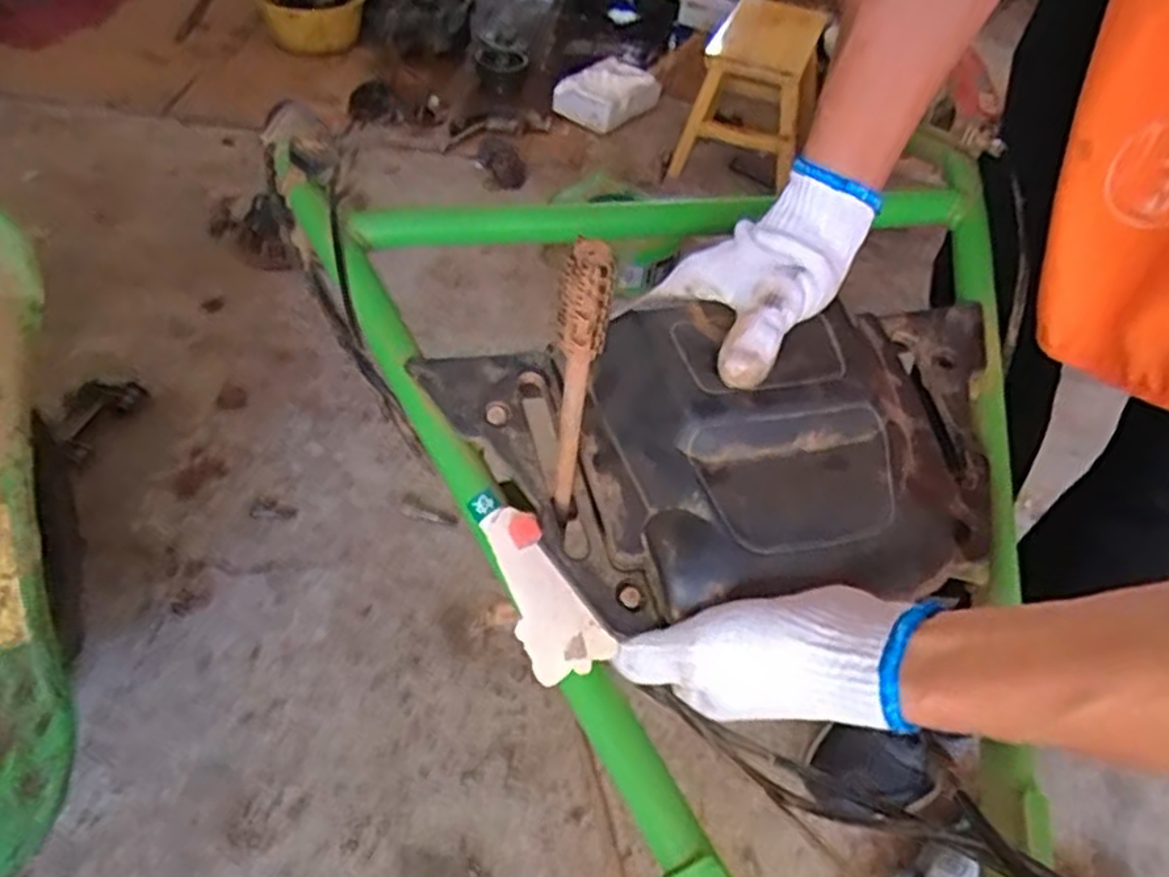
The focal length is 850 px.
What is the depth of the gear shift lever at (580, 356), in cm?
37.7
